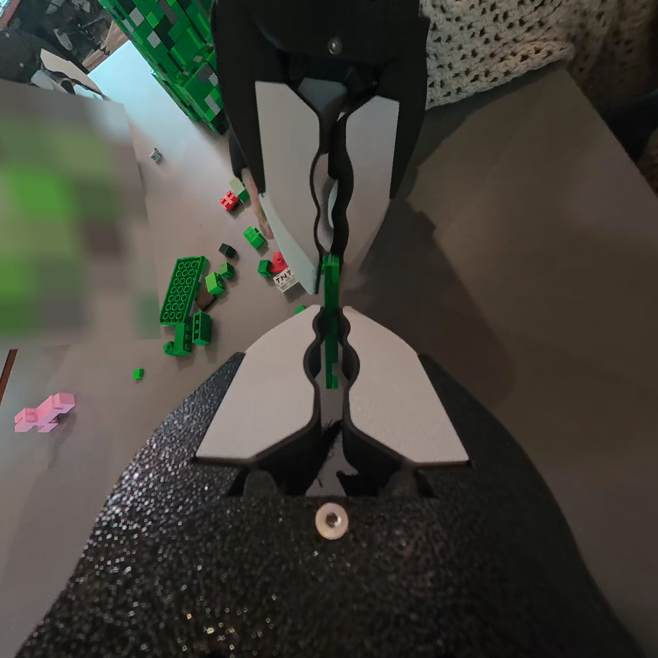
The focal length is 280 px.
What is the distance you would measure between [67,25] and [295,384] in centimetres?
538.5

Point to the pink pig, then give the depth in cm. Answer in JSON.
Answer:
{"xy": [46, 413], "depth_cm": 24.8}

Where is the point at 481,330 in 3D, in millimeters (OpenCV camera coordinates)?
(80, 1, 145)

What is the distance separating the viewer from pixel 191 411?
7.4 centimetres

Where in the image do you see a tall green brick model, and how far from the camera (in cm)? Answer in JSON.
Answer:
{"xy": [178, 46], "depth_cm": 26.2}

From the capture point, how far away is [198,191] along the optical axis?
288 millimetres

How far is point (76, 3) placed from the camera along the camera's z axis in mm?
3294

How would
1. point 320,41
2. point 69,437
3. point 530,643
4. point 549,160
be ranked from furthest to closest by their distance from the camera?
point 69,437 > point 549,160 > point 320,41 > point 530,643

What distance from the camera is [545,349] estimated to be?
131mm

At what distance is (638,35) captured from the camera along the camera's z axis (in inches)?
6.95

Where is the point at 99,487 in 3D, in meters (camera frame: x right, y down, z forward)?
(-0.180, 0.124, 0.216)

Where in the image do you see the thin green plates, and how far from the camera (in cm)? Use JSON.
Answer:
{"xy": [331, 320], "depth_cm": 12.7}

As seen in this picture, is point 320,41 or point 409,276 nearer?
point 320,41

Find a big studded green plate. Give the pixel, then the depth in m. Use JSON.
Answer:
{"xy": [183, 290], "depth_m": 0.238}

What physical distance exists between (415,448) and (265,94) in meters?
0.14

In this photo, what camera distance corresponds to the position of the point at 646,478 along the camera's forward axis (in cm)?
10.6

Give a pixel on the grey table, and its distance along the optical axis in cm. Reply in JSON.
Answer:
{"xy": [498, 284], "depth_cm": 14.8}

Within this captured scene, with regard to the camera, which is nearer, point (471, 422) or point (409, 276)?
point (471, 422)

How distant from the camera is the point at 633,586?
99 mm

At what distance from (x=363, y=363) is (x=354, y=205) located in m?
0.08

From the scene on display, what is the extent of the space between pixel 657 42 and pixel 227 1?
274 millimetres

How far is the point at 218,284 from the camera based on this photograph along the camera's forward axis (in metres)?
0.22
